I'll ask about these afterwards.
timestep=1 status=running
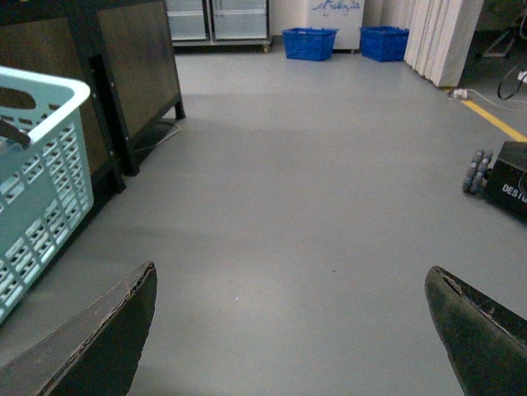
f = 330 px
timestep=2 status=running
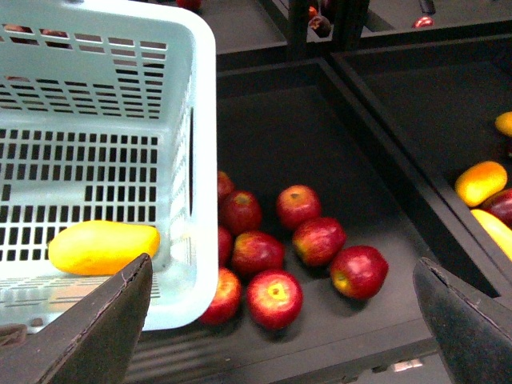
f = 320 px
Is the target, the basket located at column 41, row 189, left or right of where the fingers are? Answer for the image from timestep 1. left
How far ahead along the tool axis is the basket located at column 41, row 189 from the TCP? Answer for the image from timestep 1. 25.4 centimeters
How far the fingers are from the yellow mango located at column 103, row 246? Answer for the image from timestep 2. 30.5 centimeters
